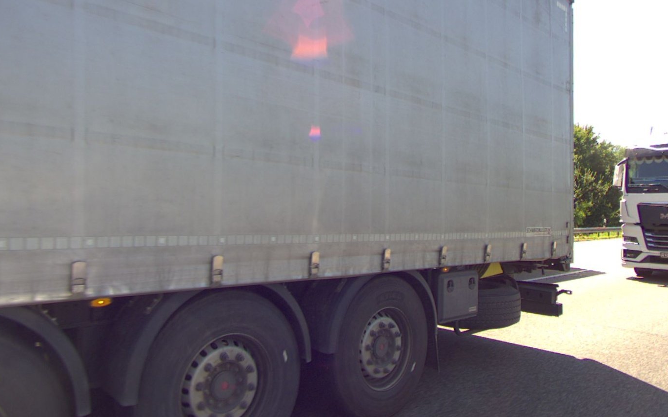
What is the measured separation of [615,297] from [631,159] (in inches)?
196

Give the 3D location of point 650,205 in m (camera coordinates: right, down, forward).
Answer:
(7.61, -0.06, 11.96)

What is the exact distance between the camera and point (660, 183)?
11929 millimetres

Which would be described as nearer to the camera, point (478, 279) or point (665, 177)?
point (478, 279)

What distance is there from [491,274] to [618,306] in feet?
13.7

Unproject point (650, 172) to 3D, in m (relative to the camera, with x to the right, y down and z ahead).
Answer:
(8.45, -0.91, 13.27)

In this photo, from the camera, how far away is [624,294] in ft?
30.6

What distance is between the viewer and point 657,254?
1203 centimetres

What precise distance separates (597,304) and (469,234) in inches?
219

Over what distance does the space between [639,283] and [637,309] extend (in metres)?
3.74

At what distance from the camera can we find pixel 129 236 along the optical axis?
2098mm

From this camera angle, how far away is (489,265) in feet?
17.7

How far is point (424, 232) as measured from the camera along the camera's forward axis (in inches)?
139

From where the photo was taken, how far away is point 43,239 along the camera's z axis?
185 cm

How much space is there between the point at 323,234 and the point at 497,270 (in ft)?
9.78

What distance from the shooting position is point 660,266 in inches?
473

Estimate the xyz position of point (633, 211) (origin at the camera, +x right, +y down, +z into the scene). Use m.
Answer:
(7.41, 0.08, 12.31)

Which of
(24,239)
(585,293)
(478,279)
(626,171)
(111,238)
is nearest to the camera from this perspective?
(24,239)

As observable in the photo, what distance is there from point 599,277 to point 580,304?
157 inches

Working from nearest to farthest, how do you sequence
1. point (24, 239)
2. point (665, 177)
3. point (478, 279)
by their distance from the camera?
1. point (24, 239)
2. point (478, 279)
3. point (665, 177)

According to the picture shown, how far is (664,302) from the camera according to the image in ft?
28.2

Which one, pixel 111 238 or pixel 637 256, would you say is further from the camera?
pixel 637 256

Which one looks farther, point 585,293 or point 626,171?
point 626,171
